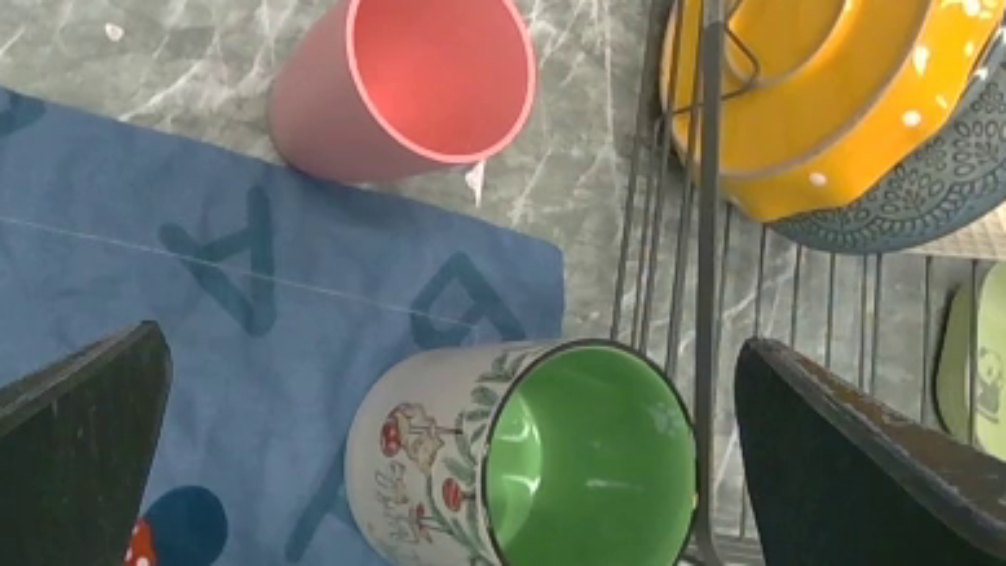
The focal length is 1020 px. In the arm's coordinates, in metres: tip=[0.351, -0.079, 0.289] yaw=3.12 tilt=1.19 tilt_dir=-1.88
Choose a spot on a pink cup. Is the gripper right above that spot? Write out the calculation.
Pink cup: pixel (415, 78)
Going straight down, the gripper lands at: (46, 412)
Gap right in the image ≈ 0.120 m
Gap up in the image ≈ 0.140 m
Image right, in the arm's axes = (cos(yaw), sin(yaw)) = (cos(3.12), sin(3.12)) = (-1.000, 0.022)
Image up, in the arm's axes = (-sin(yaw), cos(yaw)) = (-0.022, -1.000)
Move = gap right * image right + gap up * image up = 0.120 * (-1.000, 0.022) + 0.140 * (-0.022, -1.000) = (-0.123, -0.137) m
Goal = tip + move = (0.351, -0.079) + (-0.123, -0.137) = (0.228, -0.216) m
Distance to move = sqrt((-0.123)^2 + (-0.137)^2) = 0.184 m
Lined up (within 0.02 m)? 0.184 >= 0.02, so no
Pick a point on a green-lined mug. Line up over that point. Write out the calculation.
Green-lined mug: pixel (523, 474)
Going straight down, the gripper lands at: (46, 412)
Gap right in the image ≈ 0.200 m
Gap up in the image ≈ -0.021 m
Image right, in the arm's axes = (cos(yaw), sin(yaw)) = (cos(3.12), sin(3.12)) = (-1.000, 0.022)
Image up, in the arm's axes = (-sin(yaw), cos(yaw)) = (-0.022, -1.000)
Move = gap right * image right + gap up * image up = 0.200 * (-1.000, 0.022) + (-0.021) * (-0.022, -1.000) = (-0.200, 0.025) m
Goal = tip + move = (0.351, -0.079) + (-0.200, 0.025) = (0.151, -0.054) m
Distance to move = sqrt((-0.200)^2 + 0.025^2) = 0.202 m
Lined up to begin with (within 0.02 m)? 0.202 >= 0.02, so no
